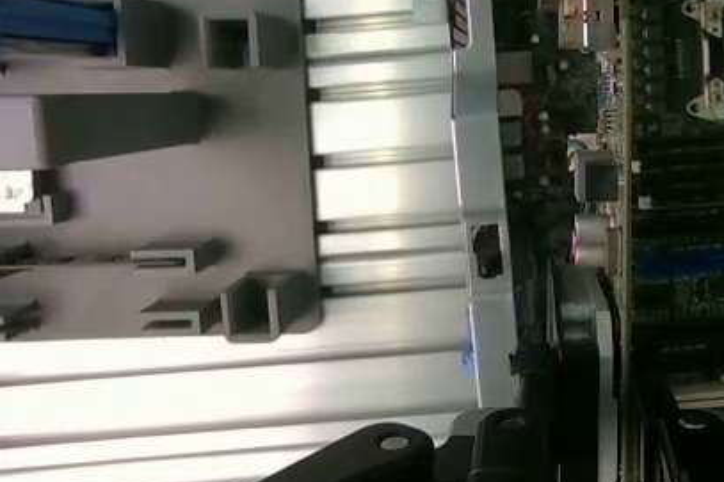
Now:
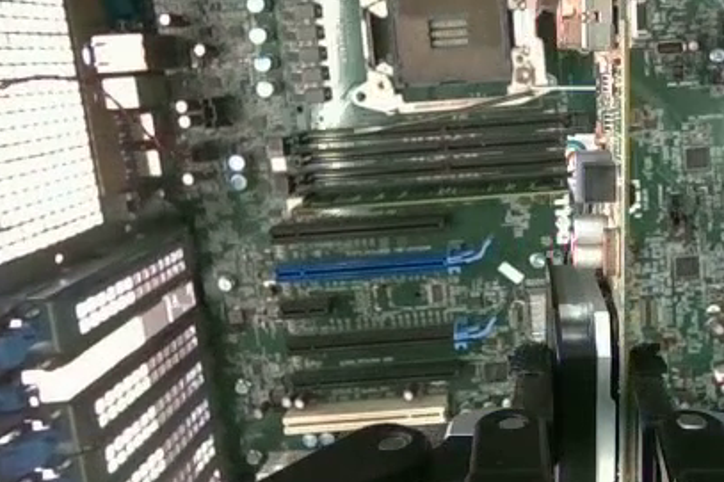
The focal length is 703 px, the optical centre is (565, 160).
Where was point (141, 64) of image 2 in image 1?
[529, 77]
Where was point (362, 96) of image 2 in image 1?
[695, 108]
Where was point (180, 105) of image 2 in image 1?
[543, 115]
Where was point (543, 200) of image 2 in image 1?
out of view
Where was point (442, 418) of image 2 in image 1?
out of view
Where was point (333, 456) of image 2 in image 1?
on the gripper
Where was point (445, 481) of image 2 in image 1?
on the gripper
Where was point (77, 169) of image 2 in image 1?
hidden
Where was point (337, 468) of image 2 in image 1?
on the gripper
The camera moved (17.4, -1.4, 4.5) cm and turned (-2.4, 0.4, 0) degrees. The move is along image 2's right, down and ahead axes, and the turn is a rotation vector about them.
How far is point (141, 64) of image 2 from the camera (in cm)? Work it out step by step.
Same point in image 1: (529, 77)
Lens distortion: small
Corrected for the turn = (529, 77) rotated by (2.4, -0.4, 0) degrees = (524, 47)
Shift in x = 524 - 141 = 383 px
Pixels from centre = 524 - 565 = -41 px
Depth = (focal length * move right - pixels from centre * move ahead) / shift = (703 * 17.4 - (-41) * 4.5) / 383 = (12232.2 - (-184.5)) / 383 = 12416.7 / 383 = 32.4 cm
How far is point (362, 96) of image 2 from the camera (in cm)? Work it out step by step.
Same point in image 1: (695, 108)
Lens distortion: small
Corrected for the turn = (695, 108) rotated by (2.4, -0.4, 0) degrees = (690, 78)
Shift in x = 690 - 362 = 328 px
Pixels from centre = 690 - 565 = 125 px
Depth = (focal length * move right - pixels from centre * move ahead) / shift = (703 * 17.4 - 125 * 4.5) / 328 = (12232.2 - 562.5) / 328 = 11669.7 / 328 = 35.6 cm
